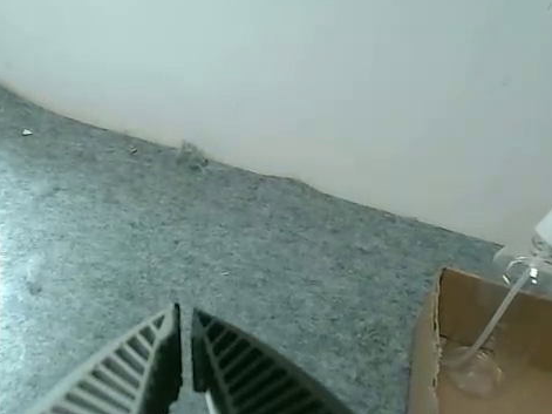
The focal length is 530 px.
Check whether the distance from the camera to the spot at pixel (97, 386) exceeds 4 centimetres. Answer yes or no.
yes

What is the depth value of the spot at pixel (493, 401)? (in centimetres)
32.6 centimetres

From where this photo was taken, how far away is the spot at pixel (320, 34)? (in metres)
0.443 metres

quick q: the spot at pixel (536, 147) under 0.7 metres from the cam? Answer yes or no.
yes

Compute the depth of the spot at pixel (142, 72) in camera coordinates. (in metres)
0.493 metres

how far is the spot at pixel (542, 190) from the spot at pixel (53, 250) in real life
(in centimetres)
38.9 centimetres

